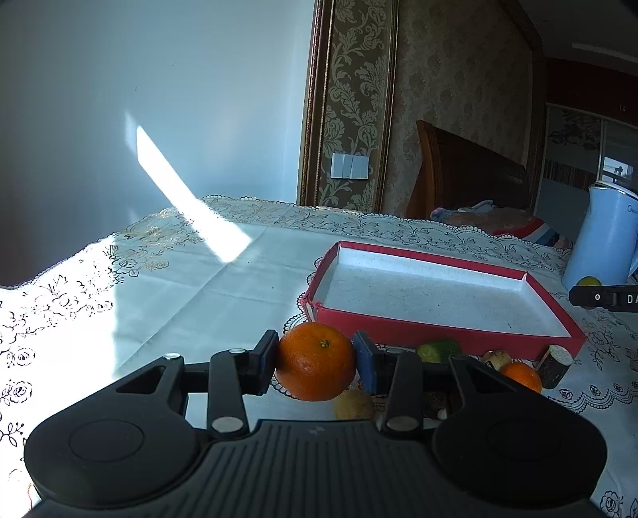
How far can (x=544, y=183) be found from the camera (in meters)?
2.78

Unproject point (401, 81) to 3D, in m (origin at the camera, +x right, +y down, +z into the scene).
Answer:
(0.380, -0.815, 1.099)

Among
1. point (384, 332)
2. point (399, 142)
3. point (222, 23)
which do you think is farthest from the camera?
point (399, 142)

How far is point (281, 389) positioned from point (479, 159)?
1.84m

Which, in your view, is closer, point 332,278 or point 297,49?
point 332,278

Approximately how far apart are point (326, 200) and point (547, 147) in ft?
11.28

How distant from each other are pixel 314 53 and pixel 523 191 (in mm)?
2279

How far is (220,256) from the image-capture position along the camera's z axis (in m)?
0.43

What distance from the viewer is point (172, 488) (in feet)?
0.12

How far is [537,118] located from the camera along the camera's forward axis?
7.034 ft

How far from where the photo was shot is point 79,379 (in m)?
0.17

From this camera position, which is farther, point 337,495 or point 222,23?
point 222,23

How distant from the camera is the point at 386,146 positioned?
1.12 metres

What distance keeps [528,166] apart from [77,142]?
329.5 centimetres

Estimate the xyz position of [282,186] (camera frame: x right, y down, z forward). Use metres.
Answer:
(-0.112, -0.271, 0.998)

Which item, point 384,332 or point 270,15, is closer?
point 384,332

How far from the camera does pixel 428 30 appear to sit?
1.07m

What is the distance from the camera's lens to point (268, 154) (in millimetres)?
928

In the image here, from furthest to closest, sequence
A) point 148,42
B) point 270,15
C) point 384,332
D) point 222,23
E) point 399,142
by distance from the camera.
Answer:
point 399,142, point 270,15, point 222,23, point 148,42, point 384,332

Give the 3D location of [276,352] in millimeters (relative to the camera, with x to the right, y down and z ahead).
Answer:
(-18, 40, 131)

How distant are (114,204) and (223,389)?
0.89 metres

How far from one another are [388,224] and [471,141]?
4.497 feet

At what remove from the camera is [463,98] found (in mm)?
1389
